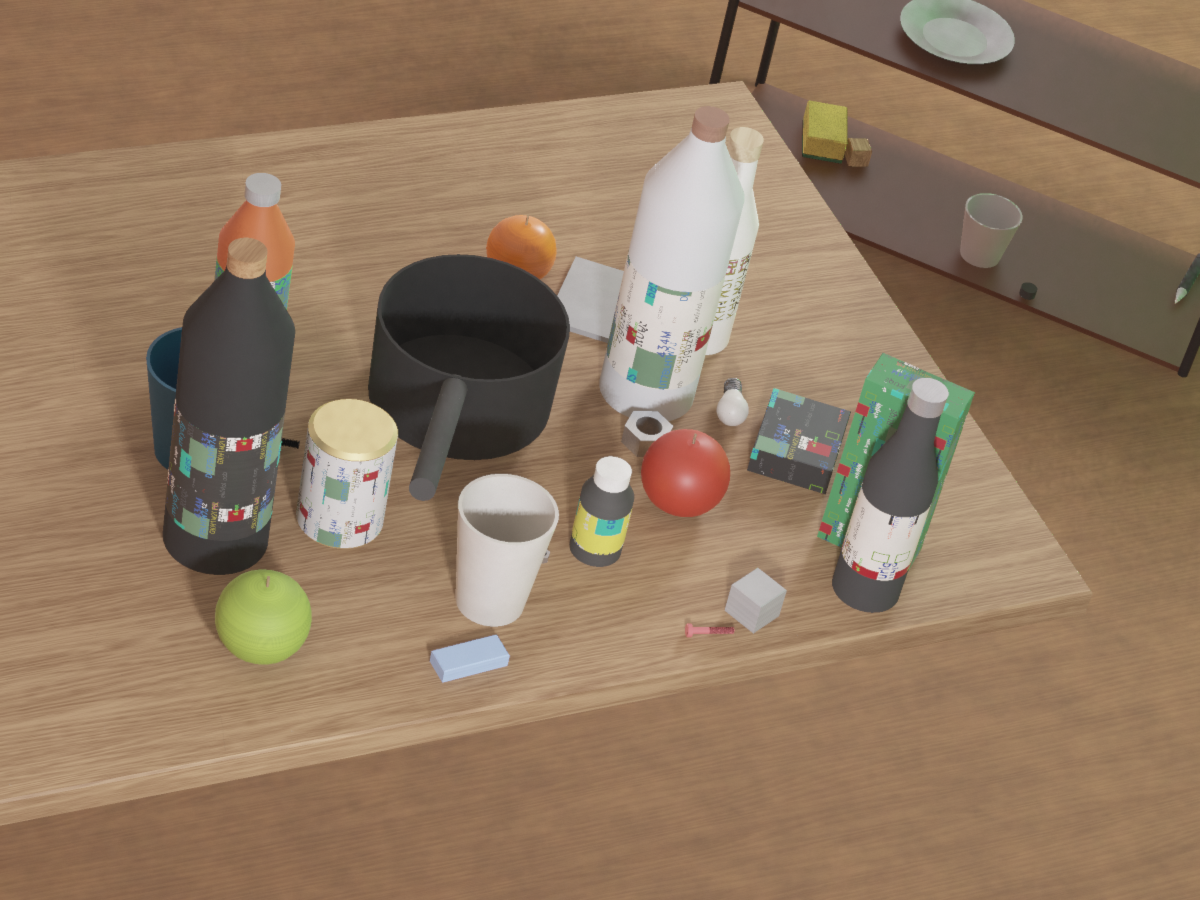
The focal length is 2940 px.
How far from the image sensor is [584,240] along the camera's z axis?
2827mm

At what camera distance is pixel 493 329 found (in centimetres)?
267.8

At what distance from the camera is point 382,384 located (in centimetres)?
256.6

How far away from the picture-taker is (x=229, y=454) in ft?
7.643

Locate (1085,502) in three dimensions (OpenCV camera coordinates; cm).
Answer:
(67.3, 7.3, 407.2)

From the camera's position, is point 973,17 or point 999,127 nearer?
point 973,17

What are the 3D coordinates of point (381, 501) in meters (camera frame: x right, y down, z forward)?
(-0.182, 0.043, 2.449)

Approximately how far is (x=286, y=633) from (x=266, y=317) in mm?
253

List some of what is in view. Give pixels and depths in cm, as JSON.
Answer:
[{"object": "bolt", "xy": [707, 630], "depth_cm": 245.9}]

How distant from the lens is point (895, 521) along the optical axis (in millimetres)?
2445

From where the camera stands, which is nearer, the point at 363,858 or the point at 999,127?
the point at 363,858

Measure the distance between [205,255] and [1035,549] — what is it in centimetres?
80.5

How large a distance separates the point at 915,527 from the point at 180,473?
610 mm

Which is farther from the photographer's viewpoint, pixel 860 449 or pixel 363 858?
pixel 363 858

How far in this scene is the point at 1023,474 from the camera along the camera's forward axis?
4093mm

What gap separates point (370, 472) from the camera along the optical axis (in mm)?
2409

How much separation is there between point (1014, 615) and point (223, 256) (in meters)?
0.752

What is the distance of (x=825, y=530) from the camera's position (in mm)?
2567
